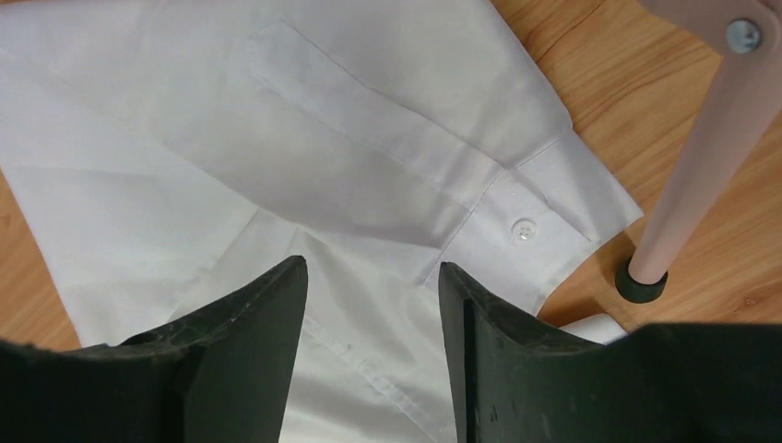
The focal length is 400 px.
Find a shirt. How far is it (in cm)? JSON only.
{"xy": [237, 134], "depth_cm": 20.0}
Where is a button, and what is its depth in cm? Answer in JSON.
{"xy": [525, 230], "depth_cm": 19.8}
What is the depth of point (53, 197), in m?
0.220
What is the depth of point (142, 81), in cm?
19.8
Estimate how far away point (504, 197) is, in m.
0.195
